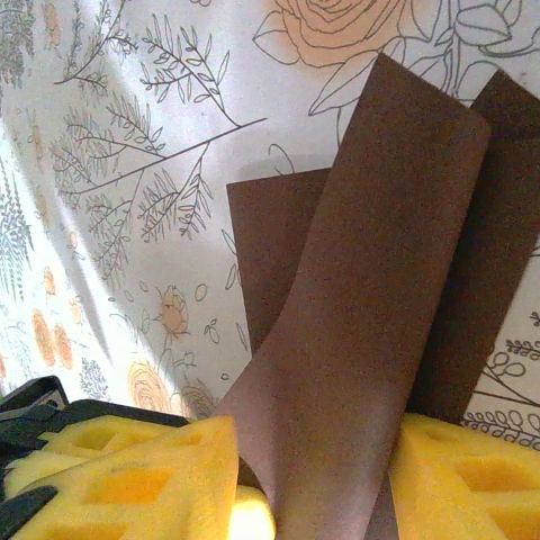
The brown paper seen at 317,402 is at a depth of four inches.
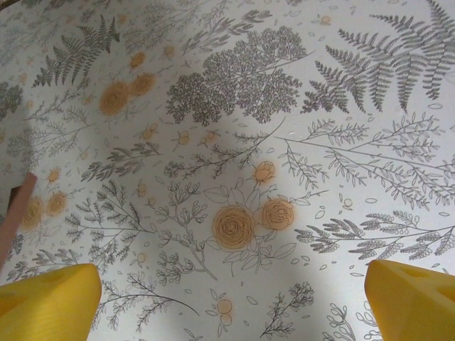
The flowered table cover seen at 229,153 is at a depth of ten inches.
